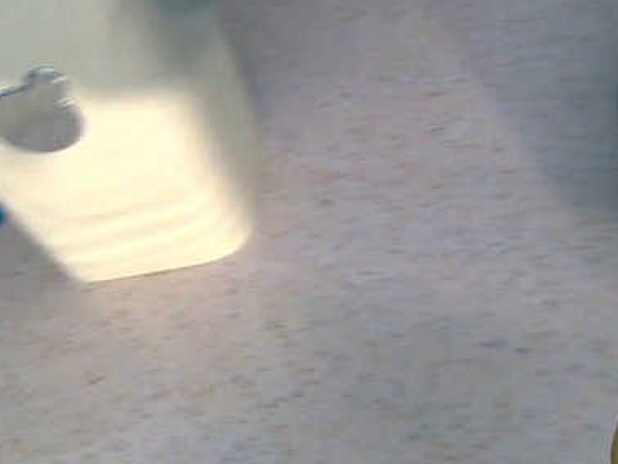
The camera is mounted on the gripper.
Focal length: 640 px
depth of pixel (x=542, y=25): 15.4 inches
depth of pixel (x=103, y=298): 13.5 inches
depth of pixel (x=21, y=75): 9.5 inches
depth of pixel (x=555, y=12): 15.7 inches
